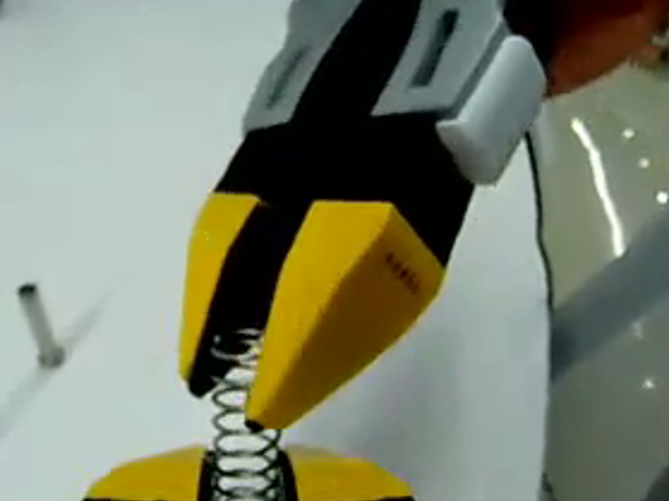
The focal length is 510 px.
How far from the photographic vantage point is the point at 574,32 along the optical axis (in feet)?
0.503

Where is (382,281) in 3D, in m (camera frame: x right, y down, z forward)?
(0.009, 0.006, 0.095)

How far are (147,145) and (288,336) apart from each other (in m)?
0.413

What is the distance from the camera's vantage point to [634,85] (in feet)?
13.428

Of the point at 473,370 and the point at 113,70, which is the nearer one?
the point at 473,370

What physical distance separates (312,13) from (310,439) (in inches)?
8.04

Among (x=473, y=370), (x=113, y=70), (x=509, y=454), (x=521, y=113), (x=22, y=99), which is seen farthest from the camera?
(x=113, y=70)

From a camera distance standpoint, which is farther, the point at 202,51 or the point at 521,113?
the point at 202,51

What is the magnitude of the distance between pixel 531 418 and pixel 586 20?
22.4 cm

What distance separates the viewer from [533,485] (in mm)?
248

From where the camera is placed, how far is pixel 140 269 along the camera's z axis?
1.076 feet

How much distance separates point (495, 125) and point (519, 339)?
0.265 m

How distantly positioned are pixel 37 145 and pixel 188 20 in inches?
18.75

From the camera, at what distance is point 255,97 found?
0.476 ft

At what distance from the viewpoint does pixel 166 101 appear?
1.741 feet

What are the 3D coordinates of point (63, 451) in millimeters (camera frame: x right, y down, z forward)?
(-132, 106, 218)

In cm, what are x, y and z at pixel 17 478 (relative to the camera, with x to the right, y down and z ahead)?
(-15.0, 11.9, 19.9)

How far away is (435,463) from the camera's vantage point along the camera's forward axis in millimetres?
254

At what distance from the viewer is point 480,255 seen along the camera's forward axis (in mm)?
397

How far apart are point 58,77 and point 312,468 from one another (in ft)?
2.071

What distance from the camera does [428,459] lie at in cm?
25.6

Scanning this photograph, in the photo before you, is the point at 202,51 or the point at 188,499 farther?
the point at 202,51

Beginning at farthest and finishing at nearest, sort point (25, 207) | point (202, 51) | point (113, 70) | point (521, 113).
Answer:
point (202, 51) > point (113, 70) > point (25, 207) > point (521, 113)
